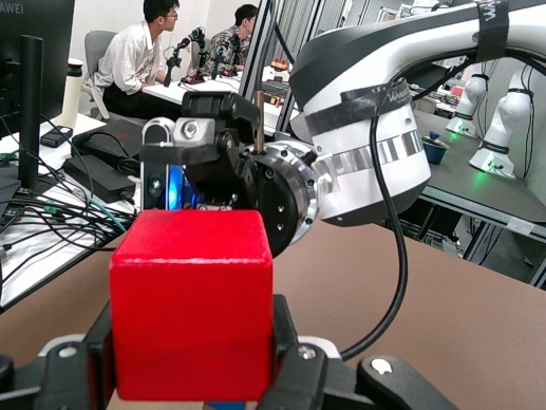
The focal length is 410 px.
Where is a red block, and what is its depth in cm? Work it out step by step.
Pixel: (190, 272)
Opposite edges: (111, 305), (271, 305)
Apparent span = 271 - 111 = 160 px
True span: about 4.8 cm
Depth = focal length * true span / apparent span = 410 * 4.8 / 160 = 12.3 cm
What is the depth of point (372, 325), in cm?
74.5
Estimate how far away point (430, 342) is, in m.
0.741
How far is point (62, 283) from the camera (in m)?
0.654
